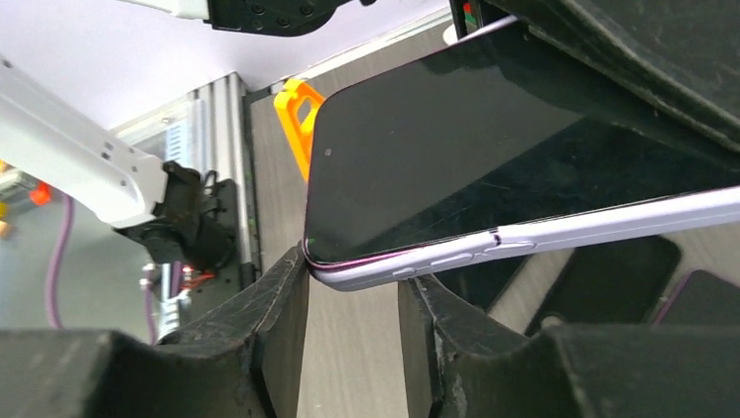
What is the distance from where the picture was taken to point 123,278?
22.47 inches

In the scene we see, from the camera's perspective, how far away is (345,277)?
11.6 centimetres

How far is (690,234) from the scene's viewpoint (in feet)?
1.246

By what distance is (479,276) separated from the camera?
1.366 feet

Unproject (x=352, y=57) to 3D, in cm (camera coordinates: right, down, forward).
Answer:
(-2.6, -22.2, 62.9)

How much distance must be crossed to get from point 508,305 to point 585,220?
330 mm

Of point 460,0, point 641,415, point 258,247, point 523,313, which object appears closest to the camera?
point 641,415

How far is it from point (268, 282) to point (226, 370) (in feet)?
0.184

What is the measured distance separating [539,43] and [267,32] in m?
0.147

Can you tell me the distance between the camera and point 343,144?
5.34 inches

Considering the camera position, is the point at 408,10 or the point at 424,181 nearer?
the point at 424,181

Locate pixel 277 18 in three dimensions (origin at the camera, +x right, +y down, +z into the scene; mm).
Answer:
(-46, -95, 213)

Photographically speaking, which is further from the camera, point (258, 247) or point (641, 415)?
point (258, 247)

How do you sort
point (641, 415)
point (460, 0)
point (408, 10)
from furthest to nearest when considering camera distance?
point (408, 10)
point (460, 0)
point (641, 415)

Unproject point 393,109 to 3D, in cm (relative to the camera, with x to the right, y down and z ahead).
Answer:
(0.7, -3.1, 13.4)

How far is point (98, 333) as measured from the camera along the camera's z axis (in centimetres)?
3.4

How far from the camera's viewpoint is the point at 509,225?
3.94 inches

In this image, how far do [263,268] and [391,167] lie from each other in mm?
418

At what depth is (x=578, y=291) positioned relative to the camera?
1.259ft

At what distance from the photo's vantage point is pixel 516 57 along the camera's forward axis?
12.4 centimetres

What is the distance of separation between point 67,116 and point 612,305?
1.545 feet

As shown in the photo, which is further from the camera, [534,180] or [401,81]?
[401,81]

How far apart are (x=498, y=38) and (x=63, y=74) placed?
71.0 centimetres
